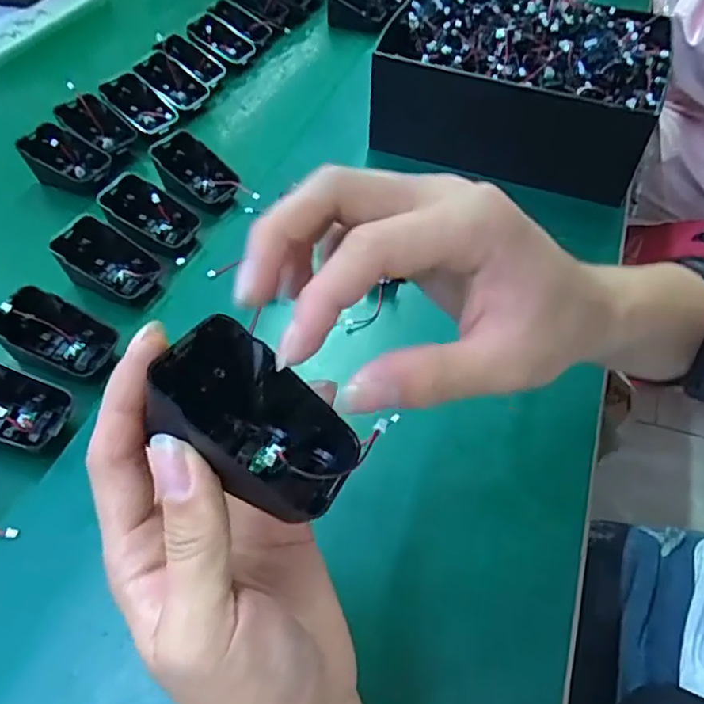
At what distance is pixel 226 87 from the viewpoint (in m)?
0.683

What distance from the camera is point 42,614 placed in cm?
30.1

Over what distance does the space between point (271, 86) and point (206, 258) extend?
0.889 feet

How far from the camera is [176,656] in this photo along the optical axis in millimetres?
169

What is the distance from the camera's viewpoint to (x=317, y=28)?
78.5cm

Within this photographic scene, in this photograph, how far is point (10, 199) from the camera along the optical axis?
3.301ft

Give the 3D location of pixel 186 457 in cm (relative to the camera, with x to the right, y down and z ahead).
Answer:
(-5.0, 3.2, 18.3)

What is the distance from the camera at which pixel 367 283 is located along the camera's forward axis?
192mm

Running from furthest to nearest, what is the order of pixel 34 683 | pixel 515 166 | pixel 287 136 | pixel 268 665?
pixel 287 136
pixel 515 166
pixel 34 683
pixel 268 665

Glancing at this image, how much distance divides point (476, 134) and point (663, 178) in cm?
47.0

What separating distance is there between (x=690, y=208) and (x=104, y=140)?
80.1 centimetres

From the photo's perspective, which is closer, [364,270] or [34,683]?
[364,270]

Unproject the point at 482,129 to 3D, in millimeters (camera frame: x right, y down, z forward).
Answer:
(111, -189, 510)

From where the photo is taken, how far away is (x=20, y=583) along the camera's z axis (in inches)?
12.28

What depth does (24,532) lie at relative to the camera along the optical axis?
0.328 m

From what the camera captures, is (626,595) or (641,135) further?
(641,135)

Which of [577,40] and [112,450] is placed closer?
[112,450]

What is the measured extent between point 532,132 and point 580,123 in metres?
0.038

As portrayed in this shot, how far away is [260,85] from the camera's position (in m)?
0.684

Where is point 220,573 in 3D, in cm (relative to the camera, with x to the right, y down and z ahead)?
(-3.9, 6.6, 17.9)

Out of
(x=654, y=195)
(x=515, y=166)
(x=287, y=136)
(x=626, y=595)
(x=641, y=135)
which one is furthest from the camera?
(x=654, y=195)

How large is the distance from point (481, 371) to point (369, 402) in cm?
4.1

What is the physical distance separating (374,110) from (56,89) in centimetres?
73.6
